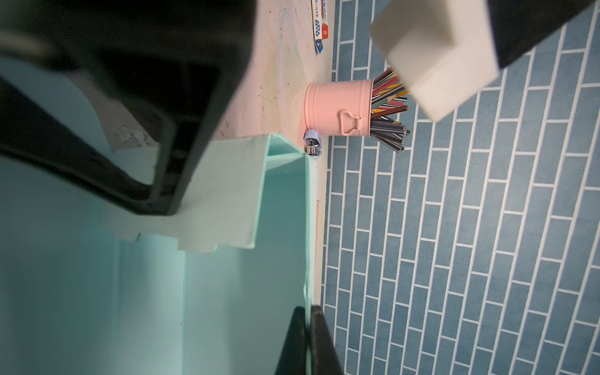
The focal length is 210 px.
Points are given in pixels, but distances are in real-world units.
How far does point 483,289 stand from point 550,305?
0.451 ft

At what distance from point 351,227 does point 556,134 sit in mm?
486

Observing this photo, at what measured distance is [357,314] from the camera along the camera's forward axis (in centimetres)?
66.3

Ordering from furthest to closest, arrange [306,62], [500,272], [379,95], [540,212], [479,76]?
[500,272] → [540,212] → [306,62] → [379,95] → [479,76]

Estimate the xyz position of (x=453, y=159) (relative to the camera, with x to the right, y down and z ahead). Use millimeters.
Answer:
(364, -84, 520)

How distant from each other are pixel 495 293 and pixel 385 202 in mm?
340

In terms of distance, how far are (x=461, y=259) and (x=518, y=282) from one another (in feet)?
0.426

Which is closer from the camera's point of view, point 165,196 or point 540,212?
point 165,196

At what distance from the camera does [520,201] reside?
1.611ft

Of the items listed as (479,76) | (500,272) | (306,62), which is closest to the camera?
(479,76)

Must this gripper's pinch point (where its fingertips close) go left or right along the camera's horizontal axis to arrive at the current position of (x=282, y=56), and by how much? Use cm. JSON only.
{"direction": "left", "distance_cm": 3.0}

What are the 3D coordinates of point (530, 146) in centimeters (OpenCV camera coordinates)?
(50.0, -10.6, 46.9)

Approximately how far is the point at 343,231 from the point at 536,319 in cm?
50.3

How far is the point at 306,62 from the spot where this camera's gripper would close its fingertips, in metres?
0.397

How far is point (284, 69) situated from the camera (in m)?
0.304

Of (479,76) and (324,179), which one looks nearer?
(479,76)

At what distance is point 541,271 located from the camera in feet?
1.639

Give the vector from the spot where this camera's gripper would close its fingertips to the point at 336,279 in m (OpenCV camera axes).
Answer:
(0.098, 0.196, 0.574)

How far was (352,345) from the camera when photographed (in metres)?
0.684

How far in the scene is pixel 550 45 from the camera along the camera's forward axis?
1.429 ft

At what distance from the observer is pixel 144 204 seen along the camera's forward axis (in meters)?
0.076

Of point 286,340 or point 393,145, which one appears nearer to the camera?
point 286,340

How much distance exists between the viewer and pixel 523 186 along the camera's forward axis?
48.4cm

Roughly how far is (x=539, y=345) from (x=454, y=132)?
21.33 inches

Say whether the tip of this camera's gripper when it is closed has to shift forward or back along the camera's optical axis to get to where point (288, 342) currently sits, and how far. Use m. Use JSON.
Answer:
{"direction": "back", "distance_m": 0.022}

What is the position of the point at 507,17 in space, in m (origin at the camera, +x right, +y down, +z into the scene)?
(0.047, -0.039, 0.050)

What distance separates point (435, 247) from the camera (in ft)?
1.842
